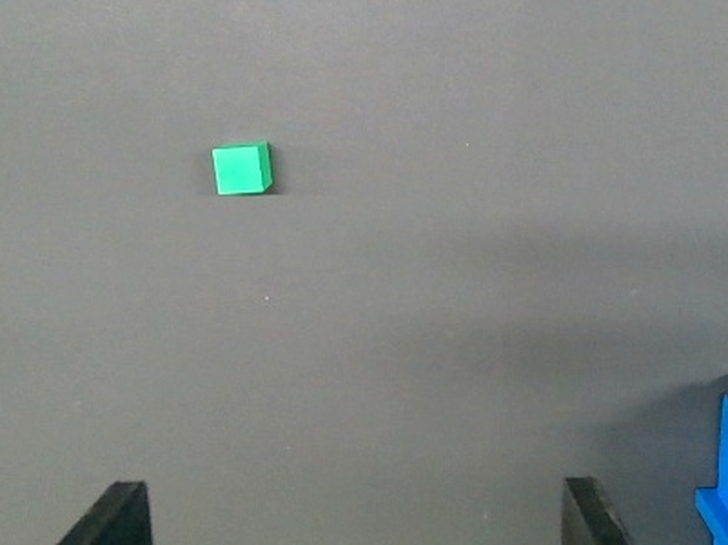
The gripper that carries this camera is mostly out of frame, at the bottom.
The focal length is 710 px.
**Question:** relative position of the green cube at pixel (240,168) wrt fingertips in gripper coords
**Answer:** left by 0.115 m, then up by 0.100 m, then forward by 0.386 m

